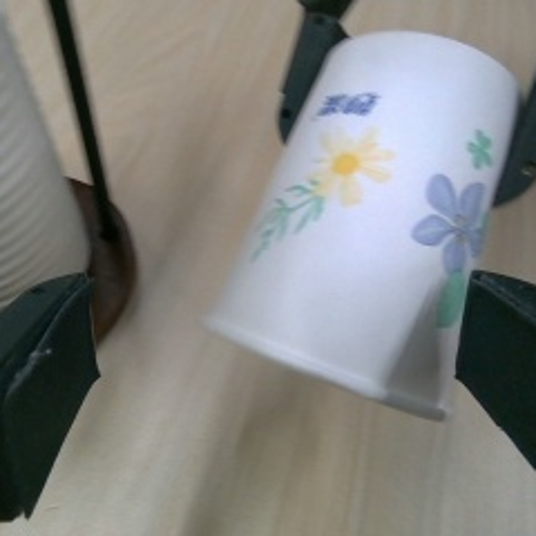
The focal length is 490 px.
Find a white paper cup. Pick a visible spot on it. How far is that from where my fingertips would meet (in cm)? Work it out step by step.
Where the fingertips would meet: pixel (271, 300), depth ≈ 11.4 cm
White paper cup: pixel (340, 302), depth ≈ 9.7 cm
Ahead = object depth - fingertip depth = 9.7 - 11.4 = -1.7 cm
Right of the fingertips ≈ 1.2 cm
Down from the fingertips ≈ -0.1 cm
Straight-line distance = √(ahead² + right² + down²) = √((-1.7)² + 1.2² + (-0.1)²) = 2.1 cm
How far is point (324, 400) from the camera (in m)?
0.183
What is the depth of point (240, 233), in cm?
23.0
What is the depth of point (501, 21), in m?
0.372
